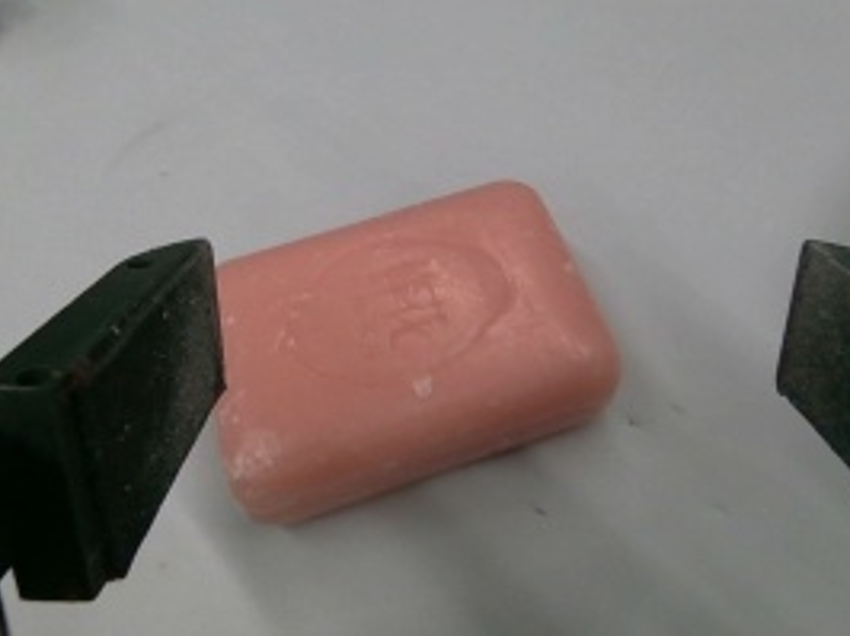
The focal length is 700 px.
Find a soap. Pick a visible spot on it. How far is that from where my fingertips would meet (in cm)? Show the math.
Where the fingertips would meet: at (498, 292), depth: about 11.2 cm
Soap: at (417, 340), depth: about 13.2 cm
Ahead = object depth - fingertip depth = 13.2 - 11.2 = 2.0 cm
Right of the fingertips: about -1.4 cm
Down from the fingertips: about 1.0 cm
Straight-line distance = sqrt(ahead^2 + right^2 + down^2) = sqrt(2.0^2 + (-1.4)^2 + 1.0^2) = 2.6 cm
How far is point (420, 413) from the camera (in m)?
0.126
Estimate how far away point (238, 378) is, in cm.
13.0
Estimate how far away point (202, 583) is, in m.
0.136
